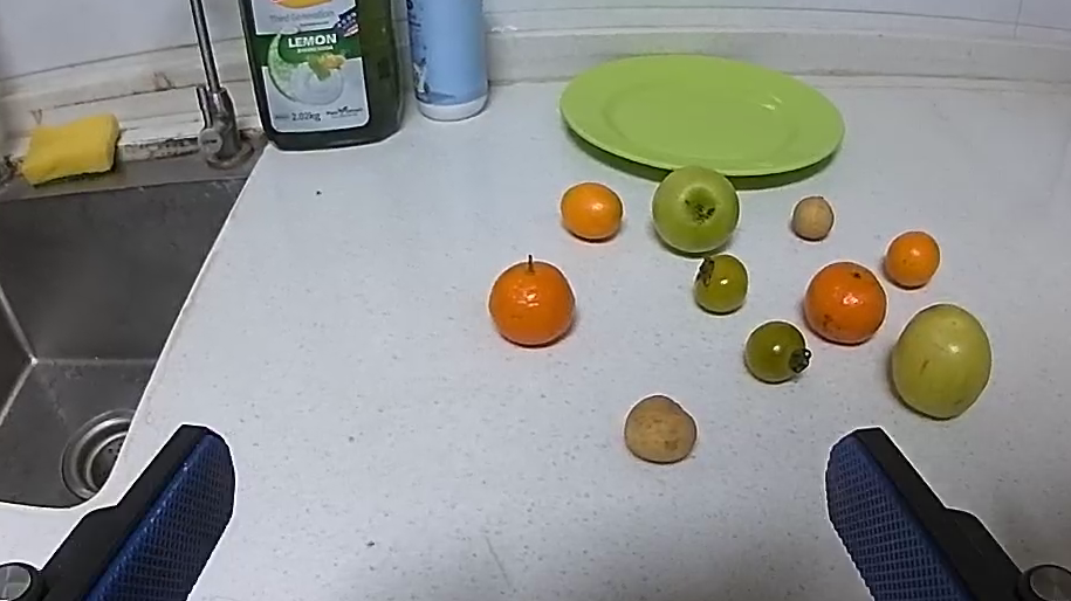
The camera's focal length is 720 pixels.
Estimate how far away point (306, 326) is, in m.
0.37
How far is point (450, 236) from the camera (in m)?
0.44
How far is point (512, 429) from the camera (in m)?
0.31
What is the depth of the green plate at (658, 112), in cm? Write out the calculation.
True size ≈ 22.3 cm
Edge pixels: (561, 97), (843, 132)
Apparent size = √((843 - 561)² + (132 - 97)²) = 284 px
Depth = focal length · true size / apparent size = 720 · 22.3 / 284 = 56.5 cm
